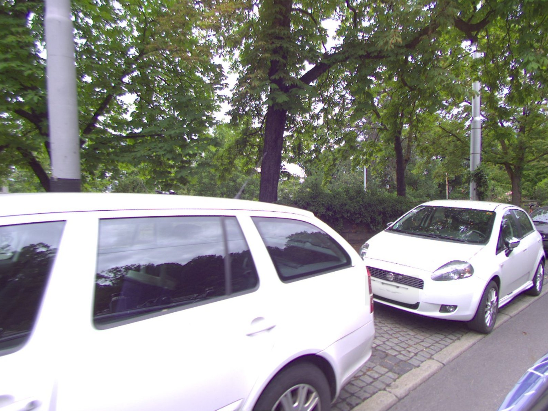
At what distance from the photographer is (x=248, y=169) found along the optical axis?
12.8 metres

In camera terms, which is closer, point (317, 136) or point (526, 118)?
point (317, 136)

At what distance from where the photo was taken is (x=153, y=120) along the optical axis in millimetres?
9015

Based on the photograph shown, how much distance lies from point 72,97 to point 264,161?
5772 millimetres

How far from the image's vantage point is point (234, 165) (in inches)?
504

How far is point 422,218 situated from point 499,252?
42.6 inches

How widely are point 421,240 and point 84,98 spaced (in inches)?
163

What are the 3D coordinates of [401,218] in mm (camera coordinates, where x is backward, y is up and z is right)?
(-5415, -201, 2009)

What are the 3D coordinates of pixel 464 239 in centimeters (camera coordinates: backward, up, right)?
(-429, -41, 237)

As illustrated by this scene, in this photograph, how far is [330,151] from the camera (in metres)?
12.8

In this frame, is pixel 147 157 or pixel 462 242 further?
pixel 147 157

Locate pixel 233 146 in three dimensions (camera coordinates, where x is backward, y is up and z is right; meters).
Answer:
(-11.49, 1.92, -1.39)

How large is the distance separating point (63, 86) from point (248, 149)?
9.51 metres

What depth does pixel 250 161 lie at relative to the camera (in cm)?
1272

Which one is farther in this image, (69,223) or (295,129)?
(295,129)

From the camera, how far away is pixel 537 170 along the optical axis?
2671 centimetres

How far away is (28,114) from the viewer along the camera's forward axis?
8562 mm

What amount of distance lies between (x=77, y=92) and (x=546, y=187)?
86.3 ft

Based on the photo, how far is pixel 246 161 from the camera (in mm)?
12768

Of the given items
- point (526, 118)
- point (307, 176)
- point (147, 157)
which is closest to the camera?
point (147, 157)

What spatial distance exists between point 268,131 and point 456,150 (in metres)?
15.4

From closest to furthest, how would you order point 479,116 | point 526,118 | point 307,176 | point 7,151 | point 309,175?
1. point 7,151
2. point 479,116
3. point 526,118
4. point 307,176
5. point 309,175

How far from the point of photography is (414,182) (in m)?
55.0
